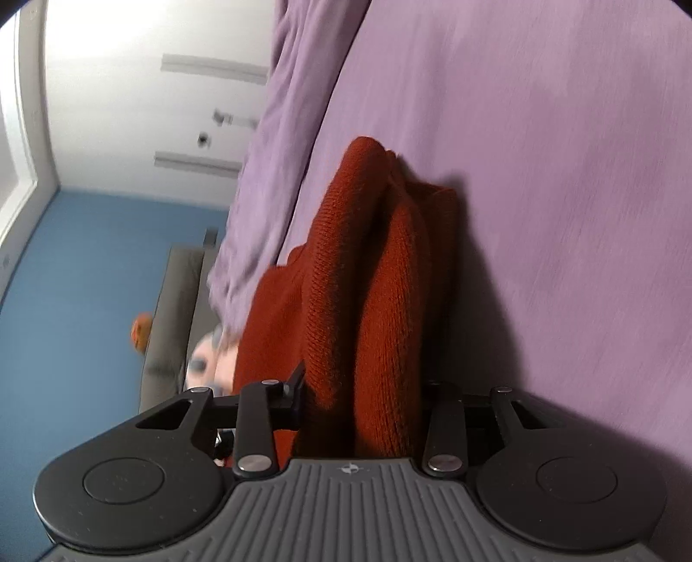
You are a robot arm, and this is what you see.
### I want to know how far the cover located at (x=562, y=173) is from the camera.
0.090 m

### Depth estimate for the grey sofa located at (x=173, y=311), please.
1.654 m

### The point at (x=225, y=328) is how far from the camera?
1.084 m

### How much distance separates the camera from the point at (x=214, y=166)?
2.133 m

